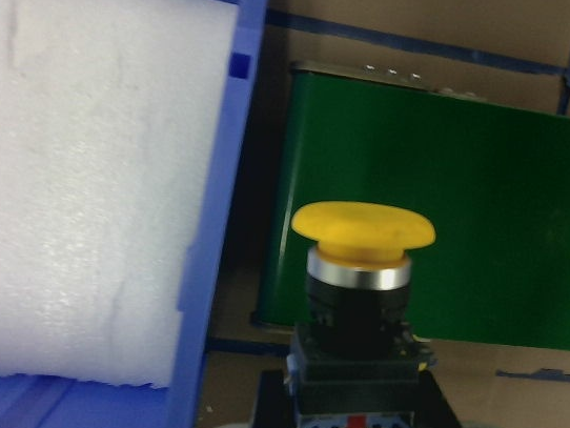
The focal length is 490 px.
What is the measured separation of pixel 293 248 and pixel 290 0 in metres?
0.176

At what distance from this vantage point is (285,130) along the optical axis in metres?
0.286

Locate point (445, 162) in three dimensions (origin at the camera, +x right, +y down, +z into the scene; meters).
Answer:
(0.096, -0.031, 0.290)

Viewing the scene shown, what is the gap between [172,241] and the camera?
12.51 inches

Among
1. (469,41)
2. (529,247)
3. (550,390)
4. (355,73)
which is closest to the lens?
(355,73)

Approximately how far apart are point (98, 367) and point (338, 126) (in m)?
0.219

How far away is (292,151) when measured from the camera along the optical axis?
282mm

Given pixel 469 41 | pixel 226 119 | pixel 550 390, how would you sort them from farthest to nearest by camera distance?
1. pixel 550 390
2. pixel 469 41
3. pixel 226 119

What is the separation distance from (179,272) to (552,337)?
0.247 m

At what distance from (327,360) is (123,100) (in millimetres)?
238

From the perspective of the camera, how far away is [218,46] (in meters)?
0.310

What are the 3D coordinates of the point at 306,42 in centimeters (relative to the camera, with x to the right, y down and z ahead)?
(1.5, -12.0, 34.4)

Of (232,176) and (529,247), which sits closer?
(232,176)

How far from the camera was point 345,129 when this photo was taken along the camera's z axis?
0.925 ft

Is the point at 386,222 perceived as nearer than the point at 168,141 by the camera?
Yes

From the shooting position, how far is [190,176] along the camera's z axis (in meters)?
0.315

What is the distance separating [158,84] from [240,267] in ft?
0.449

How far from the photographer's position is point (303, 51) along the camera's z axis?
1.129 ft

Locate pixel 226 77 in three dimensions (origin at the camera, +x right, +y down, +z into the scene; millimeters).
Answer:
(-24, -57, 207)

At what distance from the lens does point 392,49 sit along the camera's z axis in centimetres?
35.0

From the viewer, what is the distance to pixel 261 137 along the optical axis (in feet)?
1.140

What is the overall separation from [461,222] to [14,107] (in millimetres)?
280

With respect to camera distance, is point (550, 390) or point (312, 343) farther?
point (550, 390)
